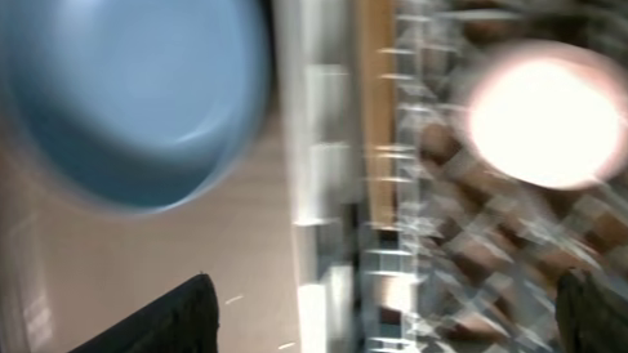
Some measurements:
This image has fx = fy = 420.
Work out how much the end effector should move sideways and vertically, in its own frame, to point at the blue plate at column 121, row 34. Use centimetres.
19.4 to the left, 2.5 up
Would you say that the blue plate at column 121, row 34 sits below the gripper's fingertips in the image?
no
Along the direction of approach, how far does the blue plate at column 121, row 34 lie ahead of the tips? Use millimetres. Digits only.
248
